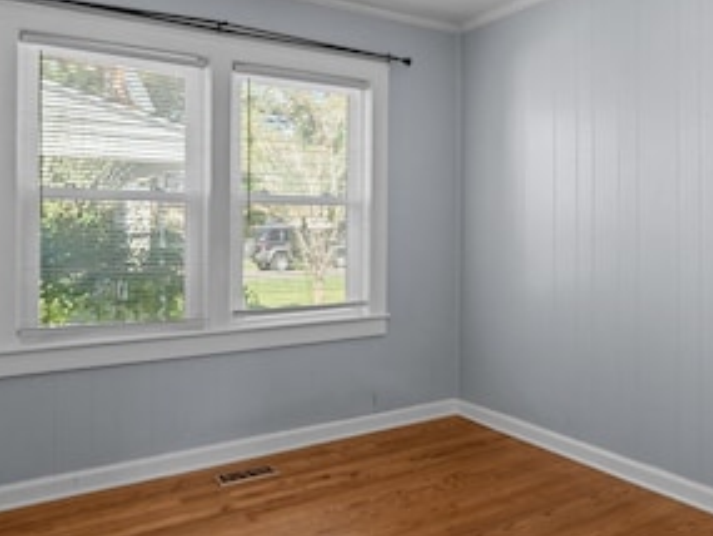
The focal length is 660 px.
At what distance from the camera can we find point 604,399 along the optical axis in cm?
338

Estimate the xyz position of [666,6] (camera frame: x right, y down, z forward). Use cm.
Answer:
(146, -122, 295)

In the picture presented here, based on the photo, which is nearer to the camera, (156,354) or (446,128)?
(156,354)

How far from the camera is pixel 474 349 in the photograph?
4280 mm

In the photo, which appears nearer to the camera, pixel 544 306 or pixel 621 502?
pixel 621 502

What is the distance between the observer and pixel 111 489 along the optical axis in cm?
328

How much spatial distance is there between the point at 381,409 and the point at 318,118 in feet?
5.89

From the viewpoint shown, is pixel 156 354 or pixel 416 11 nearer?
pixel 156 354

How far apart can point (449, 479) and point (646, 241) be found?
1.51m

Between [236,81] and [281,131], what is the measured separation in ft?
1.21

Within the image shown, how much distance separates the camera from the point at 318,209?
12.9ft

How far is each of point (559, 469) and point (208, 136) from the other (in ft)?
8.17

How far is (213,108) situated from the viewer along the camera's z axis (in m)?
3.47

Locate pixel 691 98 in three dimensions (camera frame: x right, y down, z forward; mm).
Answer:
(1520, -765, 2852)

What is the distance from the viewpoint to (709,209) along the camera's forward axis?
281 cm

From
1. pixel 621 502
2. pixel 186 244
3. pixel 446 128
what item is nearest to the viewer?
pixel 621 502

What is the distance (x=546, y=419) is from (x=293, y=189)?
76.7 inches

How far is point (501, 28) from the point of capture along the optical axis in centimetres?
394

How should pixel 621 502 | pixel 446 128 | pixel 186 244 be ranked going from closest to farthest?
pixel 621 502
pixel 186 244
pixel 446 128

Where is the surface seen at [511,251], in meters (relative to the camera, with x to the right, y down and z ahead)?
(0.95, -0.10, 3.94)

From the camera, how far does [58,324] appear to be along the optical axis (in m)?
3.22

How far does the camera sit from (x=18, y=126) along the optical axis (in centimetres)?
306

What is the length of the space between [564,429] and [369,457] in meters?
1.09
